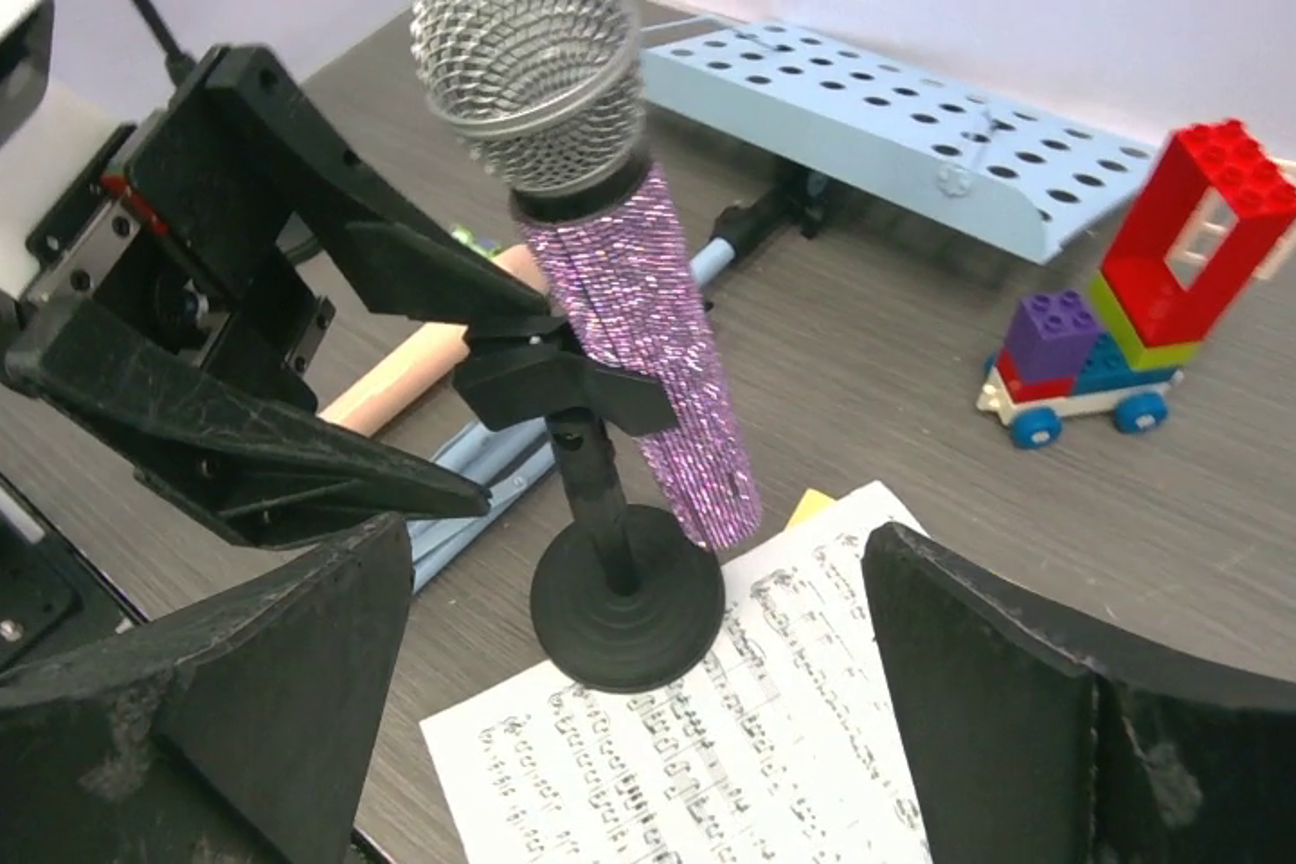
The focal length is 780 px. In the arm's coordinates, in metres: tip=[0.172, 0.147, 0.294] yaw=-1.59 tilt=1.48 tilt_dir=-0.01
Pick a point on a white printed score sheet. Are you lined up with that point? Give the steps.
White printed score sheet: pixel (737, 765)
Spot straight below the gripper: (693, 804)
Gap right in the image ≈ 0.023 m
Gap up in the image ≈ 0.017 m
Image right, in the arm's axes = (cos(yaw), sin(yaw)) = (cos(-1.59), sin(-1.59)) = (-0.019, -1.000)
Image up, in the arm's axes = (-sin(yaw), cos(yaw)) = (1.000, -0.019)
Move = gap right × image right + gap up × image up = 0.023 × (-0.019, -1.000) + 0.017 × (1.000, -0.019) = (0.017, -0.023) m
Target = tip + move = (0.172, 0.147) + (0.017, -0.023) = (0.189, 0.124) m
Distance to move = √(0.017² + (-0.023)²) = 0.029 m
Lined up (within 0.02 m)? 0.029 ≥ 0.02, so no
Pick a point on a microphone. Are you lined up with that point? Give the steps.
Microphone: pixel (524, 62)
Spot straight below the gripper: (693, 804)
Gap right in the image ≈ -0.018 m
Gap up in the image ≈ 0.083 m
Image right, in the arm's axes = (cos(yaw), sin(yaw)) = (cos(-1.59), sin(-1.59)) = (-0.019, -1.000)
Image up, in the arm's axes = (-sin(yaw), cos(yaw)) = (1.000, -0.019)
Move = gap right × image right + gap up × image up = -0.018 × (-0.019, -1.000) + 0.083 × (1.000, -0.019) = (0.083, 0.016) m
Target = tip + move = (0.172, 0.147) + (0.083, 0.016) = (0.255, 0.163) m
Distance to move = √(0.083² + 0.016²) = 0.085 m
Lined up (within 0.02 m)? 0.085 ≥ 0.02, so no
